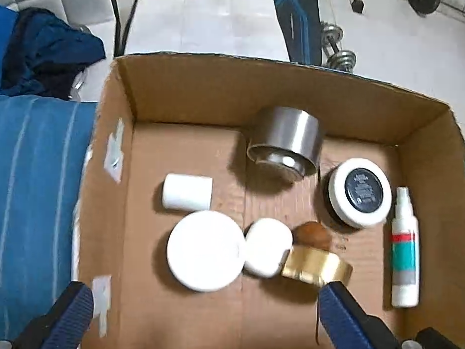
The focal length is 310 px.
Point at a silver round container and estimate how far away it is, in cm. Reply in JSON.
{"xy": [286, 136], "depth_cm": 25.2}
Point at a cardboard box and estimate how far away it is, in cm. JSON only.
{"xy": [247, 346], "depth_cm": 27.2}
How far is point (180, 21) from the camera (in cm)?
71.7
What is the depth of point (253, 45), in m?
0.71
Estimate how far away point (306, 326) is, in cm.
28.0
